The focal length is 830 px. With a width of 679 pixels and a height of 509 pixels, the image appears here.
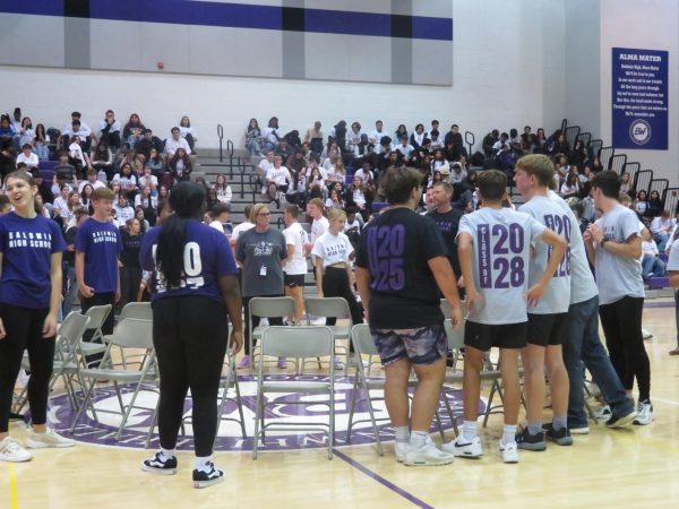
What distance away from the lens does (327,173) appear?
685 inches

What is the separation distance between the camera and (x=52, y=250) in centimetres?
487

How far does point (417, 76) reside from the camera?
20.3 metres

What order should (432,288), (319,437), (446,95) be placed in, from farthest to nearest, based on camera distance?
(446,95)
(319,437)
(432,288)

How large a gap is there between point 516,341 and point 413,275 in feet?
2.33

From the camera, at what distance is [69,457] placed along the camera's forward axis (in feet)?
15.8

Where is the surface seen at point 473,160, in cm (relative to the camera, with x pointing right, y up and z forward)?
(323, 228, 1989)

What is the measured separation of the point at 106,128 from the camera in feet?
56.5

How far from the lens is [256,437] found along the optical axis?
4.82 meters

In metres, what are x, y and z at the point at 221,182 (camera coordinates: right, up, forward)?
(-2.30, 1.40, 16.08)

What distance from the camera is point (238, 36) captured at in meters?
18.9

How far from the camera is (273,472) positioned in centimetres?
449

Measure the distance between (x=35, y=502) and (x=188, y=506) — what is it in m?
0.76

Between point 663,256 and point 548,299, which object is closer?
point 548,299

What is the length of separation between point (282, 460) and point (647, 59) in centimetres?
1914

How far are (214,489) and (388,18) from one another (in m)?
17.5

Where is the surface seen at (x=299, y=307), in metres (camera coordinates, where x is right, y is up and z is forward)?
(-0.43, -0.57, 8.87)

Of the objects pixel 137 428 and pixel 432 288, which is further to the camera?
pixel 137 428

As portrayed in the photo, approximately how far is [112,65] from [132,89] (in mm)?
672

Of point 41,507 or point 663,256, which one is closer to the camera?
point 41,507

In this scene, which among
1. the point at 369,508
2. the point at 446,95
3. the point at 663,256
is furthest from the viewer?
the point at 446,95

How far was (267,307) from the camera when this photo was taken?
24.3ft

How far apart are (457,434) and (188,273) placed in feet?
6.88
